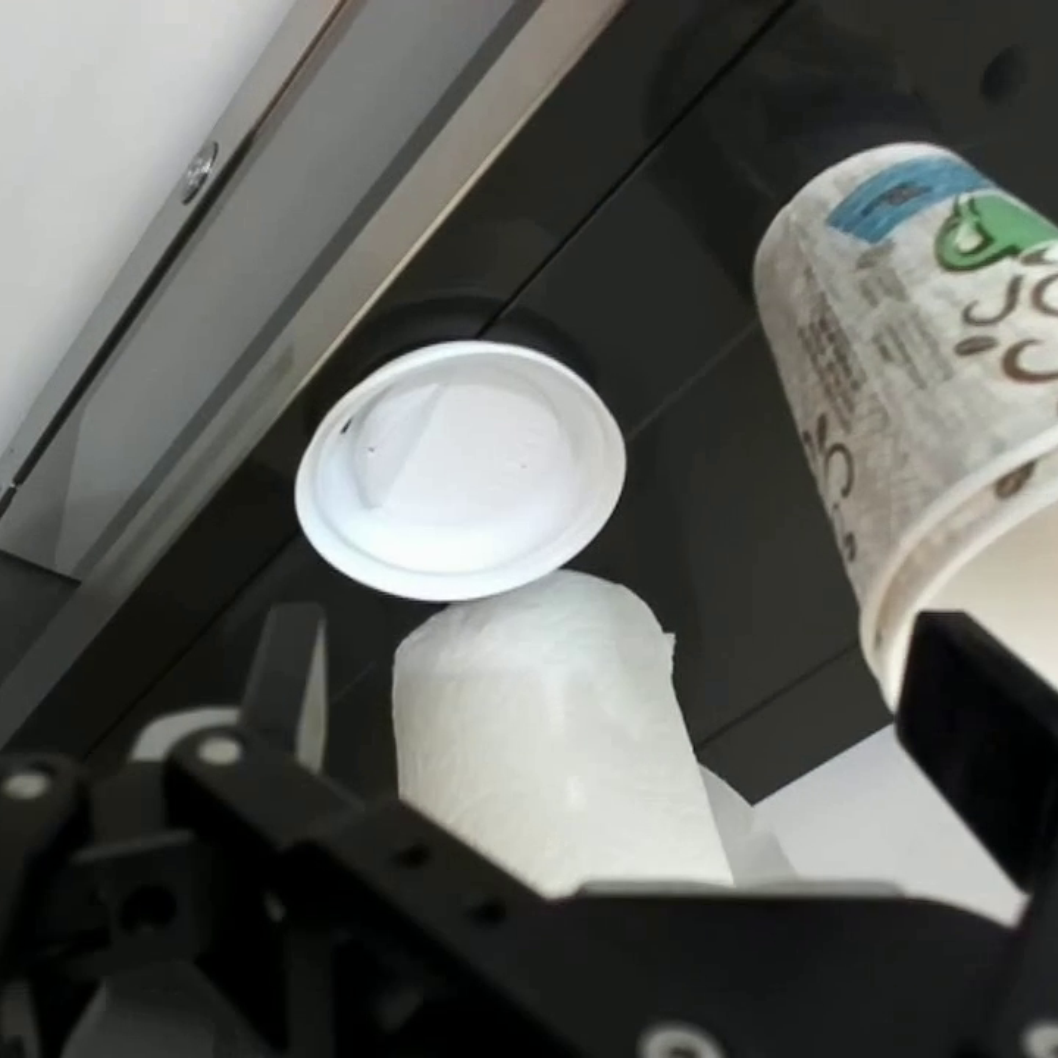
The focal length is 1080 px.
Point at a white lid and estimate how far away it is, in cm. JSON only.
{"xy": [462, 469], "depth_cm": 32.0}
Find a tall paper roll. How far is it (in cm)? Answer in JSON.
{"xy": [556, 722], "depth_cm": 32.4}
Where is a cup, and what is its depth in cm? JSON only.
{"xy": [1016, 351], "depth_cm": 19.5}
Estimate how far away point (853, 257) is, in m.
0.238
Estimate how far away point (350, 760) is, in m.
0.429
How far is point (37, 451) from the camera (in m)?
0.589
